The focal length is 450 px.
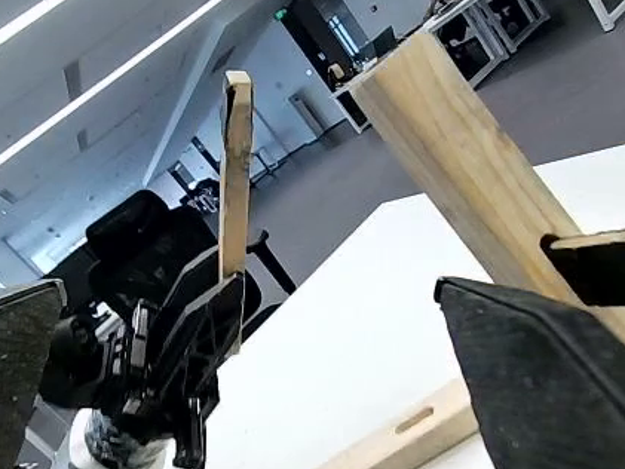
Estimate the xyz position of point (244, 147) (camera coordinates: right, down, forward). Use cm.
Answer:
(-3.3, -4.2, 21.8)

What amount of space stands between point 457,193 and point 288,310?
587 mm

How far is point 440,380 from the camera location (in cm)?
38.7

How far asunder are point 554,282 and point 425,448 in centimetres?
19.3

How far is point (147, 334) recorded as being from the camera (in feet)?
0.892

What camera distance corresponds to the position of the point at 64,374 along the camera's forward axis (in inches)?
9.65

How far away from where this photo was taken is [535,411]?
0.223ft

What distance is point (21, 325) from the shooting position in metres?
0.073

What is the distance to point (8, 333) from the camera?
6.9 cm

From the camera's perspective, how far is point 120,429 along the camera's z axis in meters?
0.269

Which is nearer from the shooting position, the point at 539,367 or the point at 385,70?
the point at 539,367

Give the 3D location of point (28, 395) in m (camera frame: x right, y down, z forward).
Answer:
(-0.050, 0.028, 0.073)

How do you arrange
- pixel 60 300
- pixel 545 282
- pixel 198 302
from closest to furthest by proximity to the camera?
pixel 60 300
pixel 545 282
pixel 198 302

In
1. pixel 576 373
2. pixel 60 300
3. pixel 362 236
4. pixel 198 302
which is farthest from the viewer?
pixel 362 236

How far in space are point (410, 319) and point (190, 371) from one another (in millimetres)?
293

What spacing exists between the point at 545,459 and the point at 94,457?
11.92 inches

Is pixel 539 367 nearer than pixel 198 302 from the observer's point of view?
Yes

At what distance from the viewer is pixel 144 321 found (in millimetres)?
276

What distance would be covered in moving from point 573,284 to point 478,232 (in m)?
0.037

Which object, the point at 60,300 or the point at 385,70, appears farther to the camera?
the point at 385,70

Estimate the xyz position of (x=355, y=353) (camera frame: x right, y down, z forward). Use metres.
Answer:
(0.047, 0.134, 0.506)

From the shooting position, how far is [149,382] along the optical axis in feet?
0.861

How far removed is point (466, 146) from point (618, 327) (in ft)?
0.286
